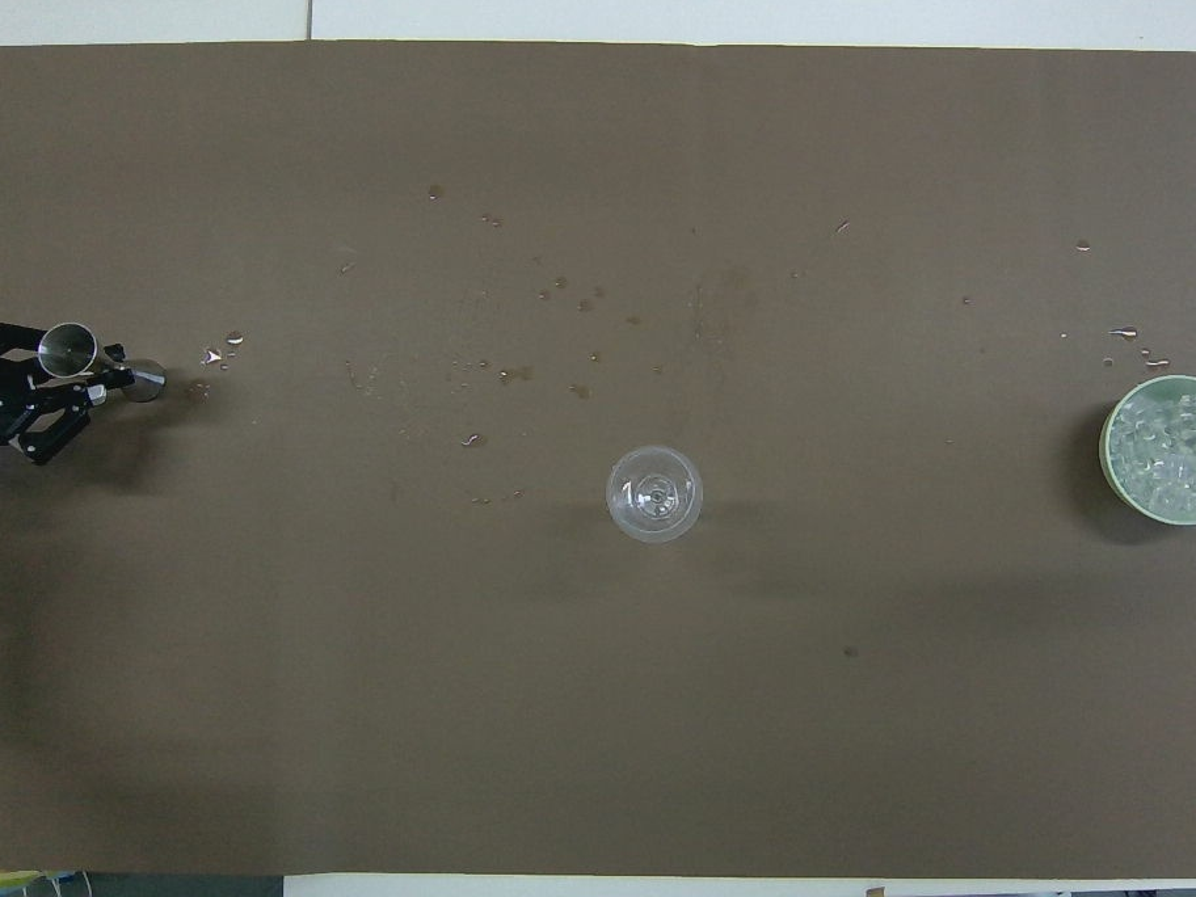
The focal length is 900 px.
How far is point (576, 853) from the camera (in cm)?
81.3
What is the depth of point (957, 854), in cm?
81.4
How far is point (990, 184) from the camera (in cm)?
88.3
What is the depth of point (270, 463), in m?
0.848
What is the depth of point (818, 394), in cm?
86.1
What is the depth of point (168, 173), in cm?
88.6
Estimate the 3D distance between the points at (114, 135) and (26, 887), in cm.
136.0
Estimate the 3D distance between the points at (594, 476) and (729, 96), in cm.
39.9
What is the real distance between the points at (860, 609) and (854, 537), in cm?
6.7
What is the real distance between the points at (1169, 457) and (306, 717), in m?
0.822
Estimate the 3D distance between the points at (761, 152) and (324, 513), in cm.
54.5
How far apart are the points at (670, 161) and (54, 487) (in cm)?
66.5
